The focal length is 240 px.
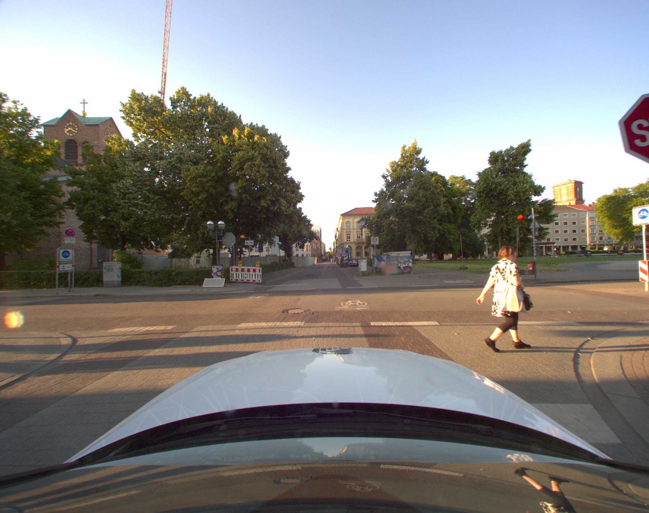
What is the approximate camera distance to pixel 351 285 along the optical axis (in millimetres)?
12340

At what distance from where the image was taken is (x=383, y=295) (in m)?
8.45

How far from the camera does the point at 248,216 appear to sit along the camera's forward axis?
57.9 ft

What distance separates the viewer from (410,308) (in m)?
6.53

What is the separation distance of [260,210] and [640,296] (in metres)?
18.1

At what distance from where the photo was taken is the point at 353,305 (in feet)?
23.1

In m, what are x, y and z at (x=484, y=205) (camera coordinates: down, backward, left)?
(-3.79, -18.82, -12.04)

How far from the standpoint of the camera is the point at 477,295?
426 cm

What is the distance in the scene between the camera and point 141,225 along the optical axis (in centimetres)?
1797

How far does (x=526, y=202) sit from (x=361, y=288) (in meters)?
14.5

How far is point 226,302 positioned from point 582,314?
981 cm

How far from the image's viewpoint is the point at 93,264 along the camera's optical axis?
47.8m

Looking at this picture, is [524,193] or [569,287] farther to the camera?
[524,193]

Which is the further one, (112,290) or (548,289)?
(112,290)

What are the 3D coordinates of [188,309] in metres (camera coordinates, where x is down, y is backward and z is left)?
(1.63, -7.32, 4.25)

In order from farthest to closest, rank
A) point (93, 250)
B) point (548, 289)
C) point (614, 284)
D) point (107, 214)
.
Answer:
1. point (93, 250)
2. point (107, 214)
3. point (614, 284)
4. point (548, 289)

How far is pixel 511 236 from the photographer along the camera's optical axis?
19657 mm

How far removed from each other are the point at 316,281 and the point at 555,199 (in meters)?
17.5

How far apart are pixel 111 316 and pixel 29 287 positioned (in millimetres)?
13218

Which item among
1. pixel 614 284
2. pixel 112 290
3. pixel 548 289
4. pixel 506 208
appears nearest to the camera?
pixel 548 289

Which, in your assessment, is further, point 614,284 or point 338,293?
point 614,284

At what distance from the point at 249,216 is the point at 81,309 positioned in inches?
423

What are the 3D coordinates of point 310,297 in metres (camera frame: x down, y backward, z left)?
(1.49, -8.66, 0.68)
